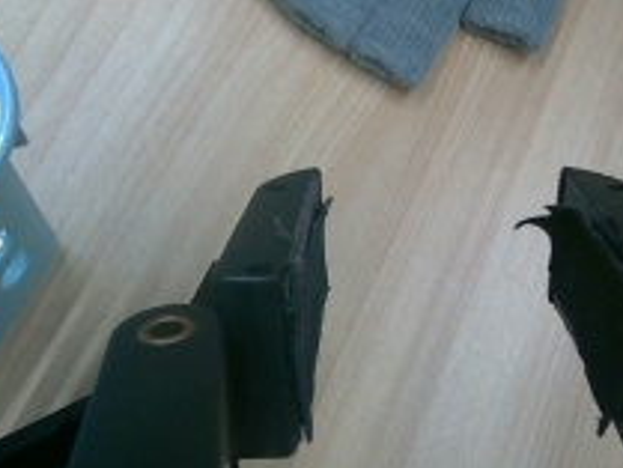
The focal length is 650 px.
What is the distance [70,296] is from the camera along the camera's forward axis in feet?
0.559

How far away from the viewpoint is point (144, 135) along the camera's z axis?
0.613ft

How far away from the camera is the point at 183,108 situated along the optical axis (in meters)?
0.191

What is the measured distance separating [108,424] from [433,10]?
0.579ft

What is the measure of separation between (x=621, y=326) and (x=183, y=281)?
0.394ft

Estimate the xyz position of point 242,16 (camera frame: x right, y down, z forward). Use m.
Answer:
(-0.020, -0.067, 0.203)

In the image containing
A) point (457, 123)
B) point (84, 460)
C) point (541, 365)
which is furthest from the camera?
point (457, 123)

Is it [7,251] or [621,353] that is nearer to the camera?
[621,353]

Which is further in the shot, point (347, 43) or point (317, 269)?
point (347, 43)

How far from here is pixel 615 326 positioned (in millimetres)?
82

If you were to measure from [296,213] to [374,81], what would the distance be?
0.115 meters

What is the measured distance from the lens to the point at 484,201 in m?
0.193

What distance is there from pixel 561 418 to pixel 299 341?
0.397 feet

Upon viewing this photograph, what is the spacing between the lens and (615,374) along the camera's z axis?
82 millimetres

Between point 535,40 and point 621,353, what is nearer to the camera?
point 621,353

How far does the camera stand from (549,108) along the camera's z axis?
20.7cm

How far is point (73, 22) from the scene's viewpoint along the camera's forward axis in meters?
0.196

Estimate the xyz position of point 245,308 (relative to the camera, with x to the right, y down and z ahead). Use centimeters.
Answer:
(-0.8, 0.9, 8.1)

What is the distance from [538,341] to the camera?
0.591ft

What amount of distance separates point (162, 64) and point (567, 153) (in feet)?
0.422

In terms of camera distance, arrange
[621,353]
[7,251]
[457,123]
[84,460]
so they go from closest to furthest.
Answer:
[84,460] < [621,353] < [7,251] < [457,123]

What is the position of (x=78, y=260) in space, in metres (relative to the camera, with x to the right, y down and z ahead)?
(-0.059, 0.007, 0.174)

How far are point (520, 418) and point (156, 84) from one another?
0.459 feet
